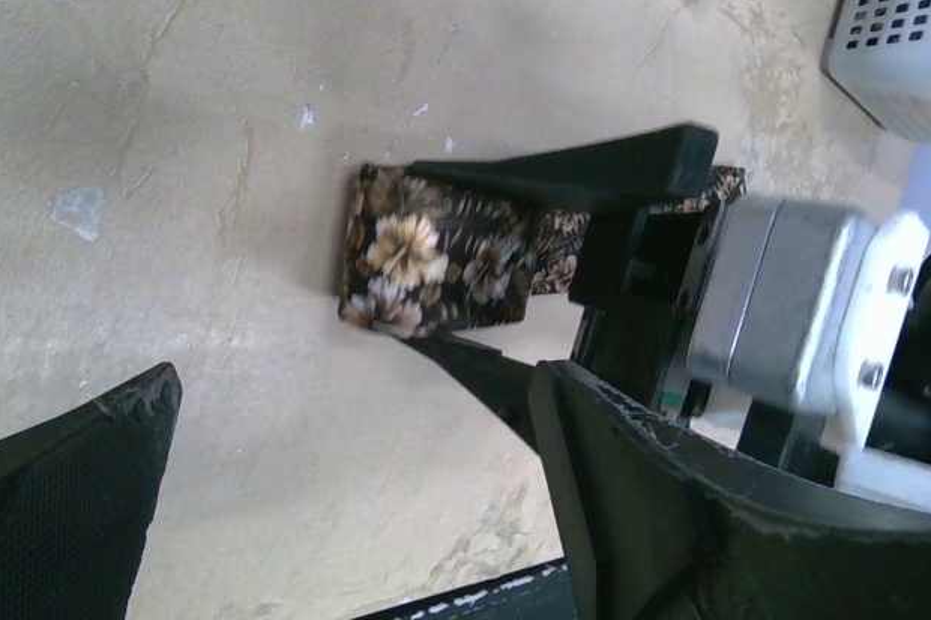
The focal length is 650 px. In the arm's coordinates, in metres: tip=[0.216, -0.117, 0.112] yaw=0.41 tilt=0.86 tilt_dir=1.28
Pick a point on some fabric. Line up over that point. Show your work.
Fabric: at (455, 251)
Going straight down, the gripper lands at: (202, 285)
Gap right in the picture ≈ 0.077 m
Gap up in the picture ≈ 0.011 m
Picture right, in the arm's axes = (cos(yaw), sin(yaw)) = (cos(0.41), sin(0.41)) = (0.917, 0.399)
Picture up, in the arm's axes = (-sin(yaw), cos(yaw)) = (-0.399, 0.917)
Move = gap right * picture right + gap up * picture up = 0.077 * (0.917, 0.399) + 0.011 * (-0.399, 0.917) = (0.066, 0.041) m
Target = tip + move = (0.216, -0.117) + (0.066, 0.041) = (0.282, -0.076) m
Length of the move = sqrt(0.066^2 + 0.041^2) = 0.078 m
Lined up already (within 0.02 m)? 0.078 >= 0.02, so no
